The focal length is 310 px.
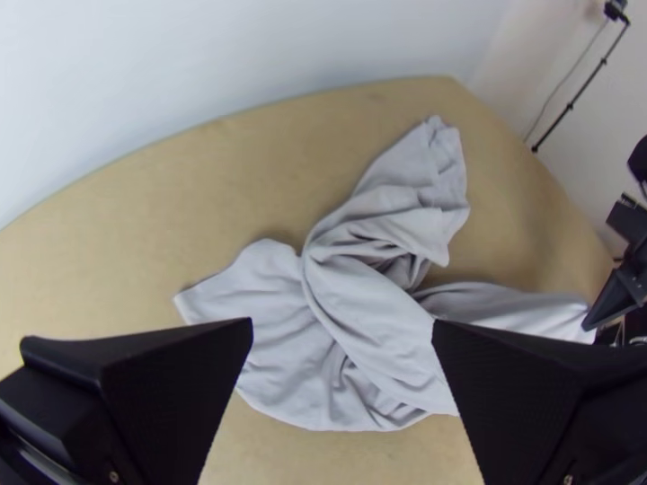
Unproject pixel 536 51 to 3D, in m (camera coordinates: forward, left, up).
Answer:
(0.891, -0.884, 0.821)

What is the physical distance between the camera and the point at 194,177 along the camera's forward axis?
0.381 meters

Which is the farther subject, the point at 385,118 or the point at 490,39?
the point at 490,39

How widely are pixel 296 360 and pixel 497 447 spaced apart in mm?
256

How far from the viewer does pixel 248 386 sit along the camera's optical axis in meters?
0.273

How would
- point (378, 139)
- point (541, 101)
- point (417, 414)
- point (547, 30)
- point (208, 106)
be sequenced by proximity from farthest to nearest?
point (541, 101), point (547, 30), point (378, 139), point (208, 106), point (417, 414)

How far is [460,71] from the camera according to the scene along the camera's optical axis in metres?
0.771

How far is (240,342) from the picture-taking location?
0.320 feet

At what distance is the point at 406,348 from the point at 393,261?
9.6 centimetres

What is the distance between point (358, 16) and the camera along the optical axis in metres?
0.436

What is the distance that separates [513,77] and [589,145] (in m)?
0.541

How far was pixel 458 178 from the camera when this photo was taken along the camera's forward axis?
1.441ft

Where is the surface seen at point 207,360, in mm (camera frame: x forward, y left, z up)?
(75, 32, -31)

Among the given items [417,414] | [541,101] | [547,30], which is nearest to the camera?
[417,414]

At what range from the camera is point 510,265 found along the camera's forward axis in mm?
411

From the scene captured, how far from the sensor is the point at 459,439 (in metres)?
0.277

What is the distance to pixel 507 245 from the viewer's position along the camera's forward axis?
429 millimetres

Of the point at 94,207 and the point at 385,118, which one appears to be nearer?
the point at 94,207

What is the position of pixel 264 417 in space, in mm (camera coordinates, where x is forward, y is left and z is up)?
(265, 60, -170)

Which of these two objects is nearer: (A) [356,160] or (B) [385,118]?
(A) [356,160]

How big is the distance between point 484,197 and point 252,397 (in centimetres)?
45.7

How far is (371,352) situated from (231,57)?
0.430 m

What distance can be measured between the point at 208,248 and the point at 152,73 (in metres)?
0.251
